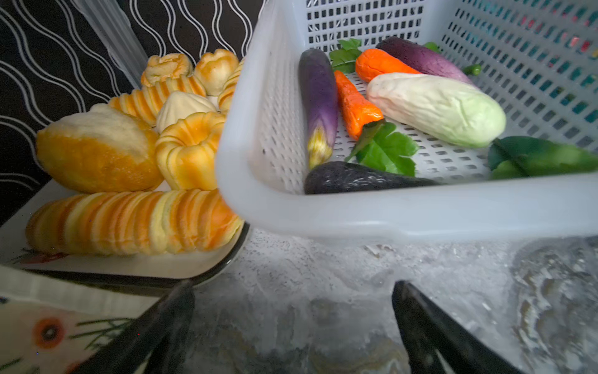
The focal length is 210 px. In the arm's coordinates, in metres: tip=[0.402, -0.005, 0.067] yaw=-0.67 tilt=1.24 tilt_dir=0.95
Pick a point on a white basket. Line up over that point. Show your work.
White basket: pixel (526, 39)
Going straight down, the gripper lands at: (303, 322)
Gap right in the image ≈ 0.207 m
Gap up in the image ≈ 0.170 m
Image right, in the arm's axes = (cos(yaw), sin(yaw)) = (cos(-0.67), sin(-0.67)) = (0.784, -0.621)
Image up, in the arm's axes = (-sin(yaw), cos(yaw)) = (0.621, 0.784)
Move = gap right × image right + gap up × image up = 0.207 × (0.784, -0.621) + 0.170 × (0.621, 0.784) = (0.268, 0.005) m
Goal = tip + move = (0.402, -0.005) + (0.268, 0.005) = (0.670, 0.000) m
Distance to move = √(0.268² + 0.005²) = 0.268 m
Lined up before the move (within 0.02 m)? 0.268 ≥ 0.02, so no
